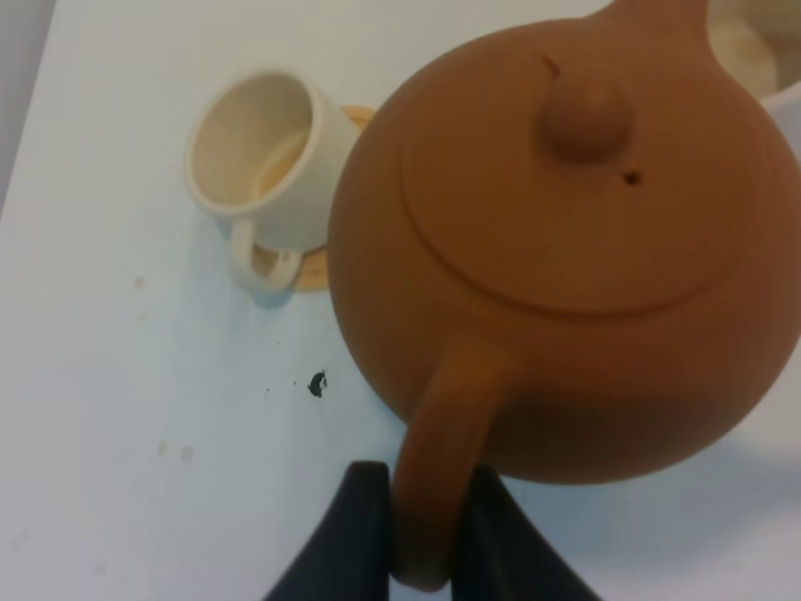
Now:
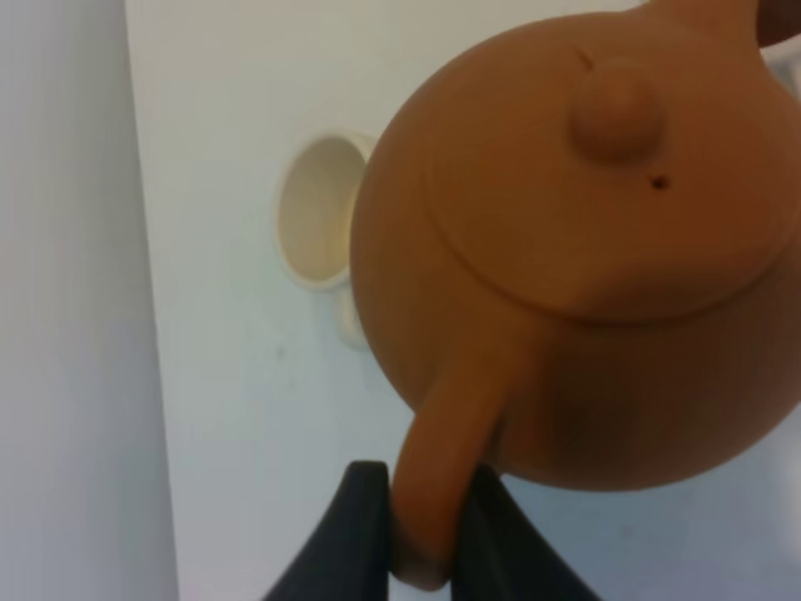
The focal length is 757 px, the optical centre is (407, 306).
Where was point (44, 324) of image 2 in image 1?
out of view
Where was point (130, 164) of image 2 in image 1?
[26, 53]
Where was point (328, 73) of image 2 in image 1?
[283, 26]
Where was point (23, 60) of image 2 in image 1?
out of view
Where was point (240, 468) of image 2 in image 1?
[47, 389]
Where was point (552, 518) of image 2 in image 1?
hidden
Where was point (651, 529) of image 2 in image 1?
hidden
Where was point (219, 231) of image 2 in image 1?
[109, 142]
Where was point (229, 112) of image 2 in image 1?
[163, 30]
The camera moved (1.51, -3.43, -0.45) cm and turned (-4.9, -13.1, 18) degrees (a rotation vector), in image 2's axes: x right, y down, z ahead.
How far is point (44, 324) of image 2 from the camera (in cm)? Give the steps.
Match in image 1: out of view, so can't triangulate
Depth ≈ 40.3 cm
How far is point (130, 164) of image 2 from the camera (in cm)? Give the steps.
Match in image 1: (26, 53)
Lens distortion: small
Corrected for the turn = (26, 53) rotated by (4.9, 13.1, -18) degrees = (152, 104)
Disparity in y = 104 - 164 = -60 px
Pixels from centre = 104 - 306 = -202 px
Depth = (focal length * move down - pixels from centre * move ahead) / disparity = (757 * (-3.43) - (-202) * (-0.45)) / (-60) = (-2596.51 - 90.9) / (-60) = -2687.41 / (-60) = 44.8 cm
